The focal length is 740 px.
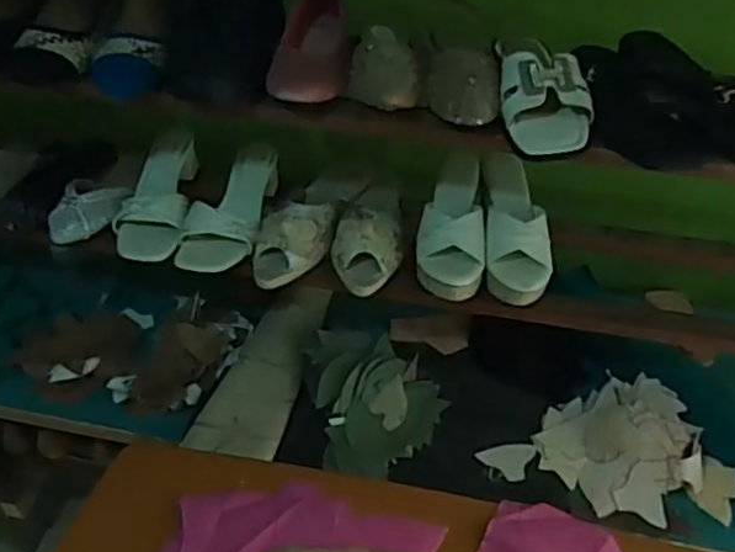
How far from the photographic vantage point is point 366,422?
1.010 m

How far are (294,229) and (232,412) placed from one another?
0.281 meters

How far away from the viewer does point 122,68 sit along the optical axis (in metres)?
0.774

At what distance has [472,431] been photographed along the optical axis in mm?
1041

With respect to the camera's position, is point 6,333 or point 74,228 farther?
point 6,333

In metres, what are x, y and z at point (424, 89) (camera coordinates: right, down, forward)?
(0.060, -0.197, 0.786)

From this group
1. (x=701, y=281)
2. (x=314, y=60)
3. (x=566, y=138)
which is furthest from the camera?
(x=701, y=281)

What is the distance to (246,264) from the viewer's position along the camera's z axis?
3.039 ft

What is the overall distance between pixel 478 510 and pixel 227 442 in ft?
1.130

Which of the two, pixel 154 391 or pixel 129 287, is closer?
pixel 154 391

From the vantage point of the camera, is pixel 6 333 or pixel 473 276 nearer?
pixel 473 276

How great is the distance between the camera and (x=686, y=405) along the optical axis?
98.9 centimetres

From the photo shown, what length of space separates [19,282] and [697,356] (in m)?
1.103

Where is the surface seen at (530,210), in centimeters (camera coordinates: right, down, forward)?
(20.6, -8.3, 93.8)

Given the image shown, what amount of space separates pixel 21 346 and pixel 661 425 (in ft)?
3.068

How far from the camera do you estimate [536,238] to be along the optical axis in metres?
0.891

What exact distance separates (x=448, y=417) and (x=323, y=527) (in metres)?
0.300

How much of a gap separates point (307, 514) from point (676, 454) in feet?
1.628

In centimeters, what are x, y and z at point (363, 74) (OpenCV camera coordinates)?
(-0.4, -20.4, 75.5)

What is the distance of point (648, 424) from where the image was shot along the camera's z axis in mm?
982

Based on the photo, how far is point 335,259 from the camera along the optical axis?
914 millimetres

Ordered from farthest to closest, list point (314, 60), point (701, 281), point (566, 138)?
1. point (701, 281)
2. point (314, 60)
3. point (566, 138)

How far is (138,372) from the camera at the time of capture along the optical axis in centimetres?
109.8
